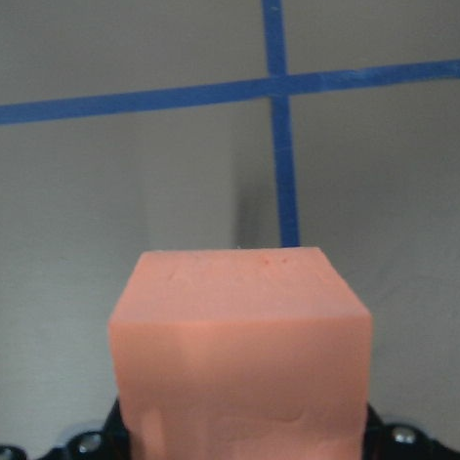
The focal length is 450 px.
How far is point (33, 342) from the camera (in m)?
0.25
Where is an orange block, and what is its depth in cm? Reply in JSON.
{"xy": [240, 347], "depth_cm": 9.6}
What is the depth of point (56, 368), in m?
0.25
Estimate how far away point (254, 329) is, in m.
0.10
